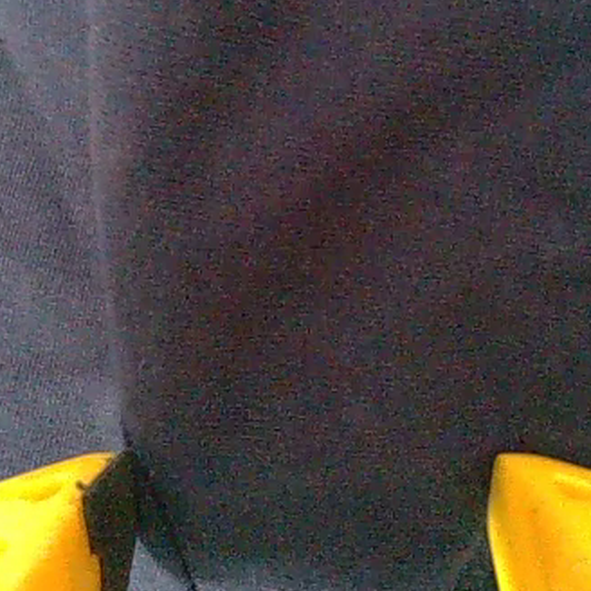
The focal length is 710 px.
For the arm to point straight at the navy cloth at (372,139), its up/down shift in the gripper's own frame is 4 centimeters up.
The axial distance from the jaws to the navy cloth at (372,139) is 2 centimeters.
